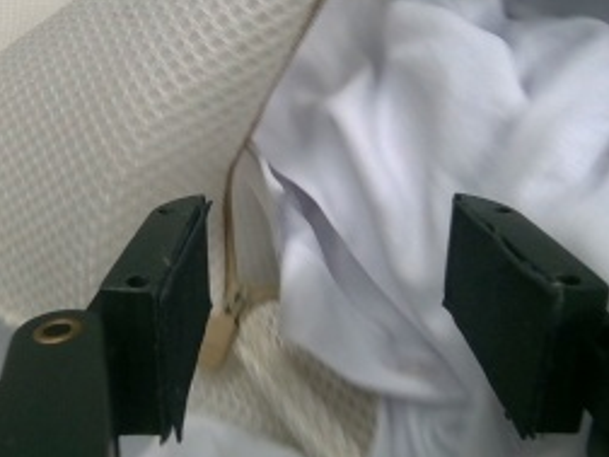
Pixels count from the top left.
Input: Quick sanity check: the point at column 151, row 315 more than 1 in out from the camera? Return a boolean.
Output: true
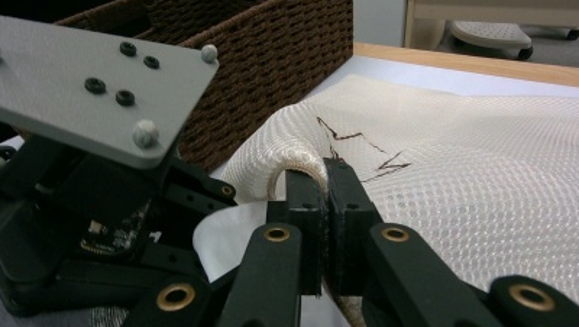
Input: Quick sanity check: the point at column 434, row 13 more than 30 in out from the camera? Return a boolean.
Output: true
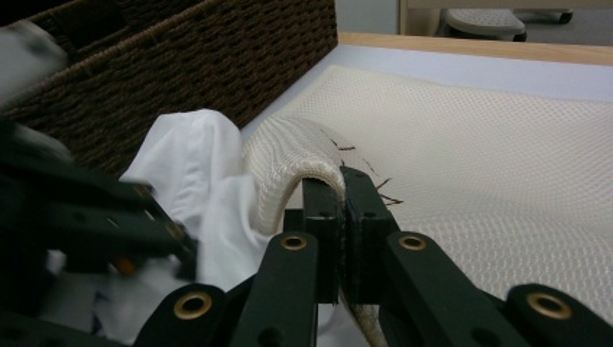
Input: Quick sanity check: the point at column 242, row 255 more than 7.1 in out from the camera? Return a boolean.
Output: false
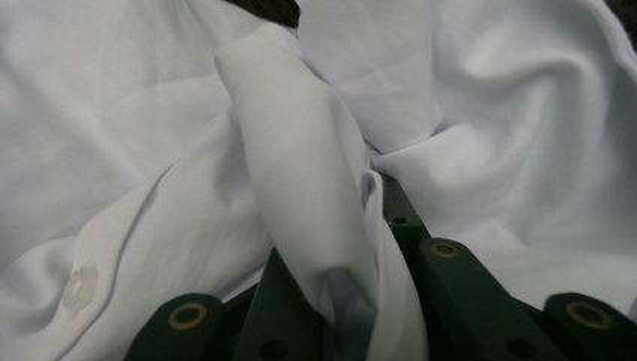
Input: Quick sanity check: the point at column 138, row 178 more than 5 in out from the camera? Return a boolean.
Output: true
